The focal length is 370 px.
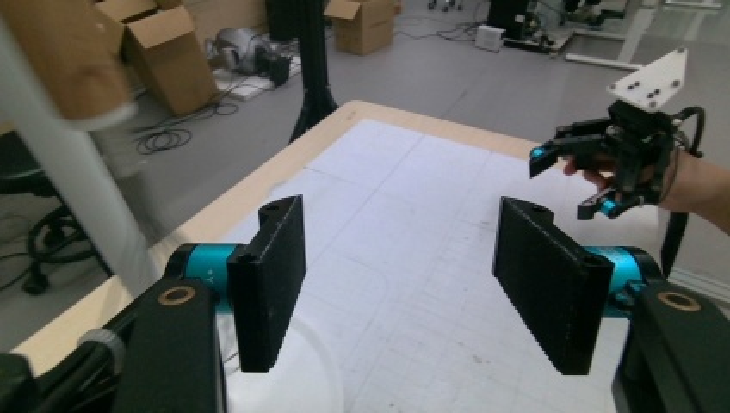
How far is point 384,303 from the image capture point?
1.351ft

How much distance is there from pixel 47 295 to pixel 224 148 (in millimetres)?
922

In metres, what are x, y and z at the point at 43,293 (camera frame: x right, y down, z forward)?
(-1.024, 0.282, 1.184)

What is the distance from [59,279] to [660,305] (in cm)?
158.9

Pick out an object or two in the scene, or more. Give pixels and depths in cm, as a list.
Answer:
- white pole [81,181]: 14.4 cm

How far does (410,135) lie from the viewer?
2.257ft

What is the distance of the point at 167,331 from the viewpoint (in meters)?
0.06

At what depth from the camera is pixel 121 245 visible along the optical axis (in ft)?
0.54

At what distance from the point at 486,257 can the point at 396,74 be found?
2.35m

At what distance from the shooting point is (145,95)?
2321mm

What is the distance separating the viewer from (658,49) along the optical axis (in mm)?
2996

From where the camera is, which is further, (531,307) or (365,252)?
(365,252)

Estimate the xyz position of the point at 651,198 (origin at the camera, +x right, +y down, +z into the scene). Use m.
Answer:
(0.293, -0.007, 0.376)

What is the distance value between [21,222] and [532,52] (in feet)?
10.98

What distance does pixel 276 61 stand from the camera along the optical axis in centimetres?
229.0

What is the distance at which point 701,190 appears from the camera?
0.39 m

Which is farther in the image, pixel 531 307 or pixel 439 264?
pixel 439 264

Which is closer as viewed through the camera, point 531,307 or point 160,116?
point 531,307
